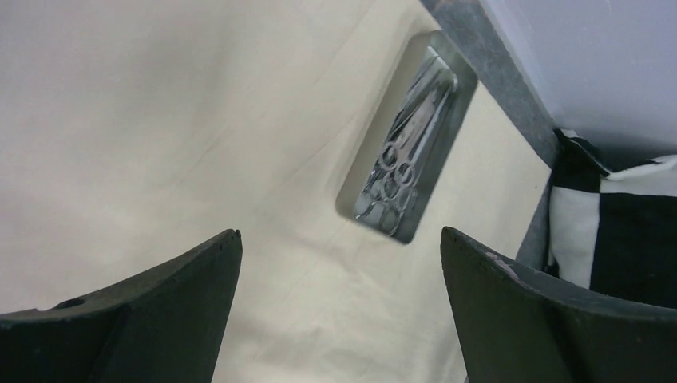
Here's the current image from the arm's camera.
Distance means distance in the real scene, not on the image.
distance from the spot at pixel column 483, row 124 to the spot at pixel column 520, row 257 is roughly 0.242 m
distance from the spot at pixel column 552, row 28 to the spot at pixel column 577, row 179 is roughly 0.240 m
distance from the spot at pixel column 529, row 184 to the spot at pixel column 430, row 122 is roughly 0.256 m
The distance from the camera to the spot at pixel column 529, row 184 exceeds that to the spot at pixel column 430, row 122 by 0.158 m.
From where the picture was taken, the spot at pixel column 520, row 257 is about 0.546 m away.
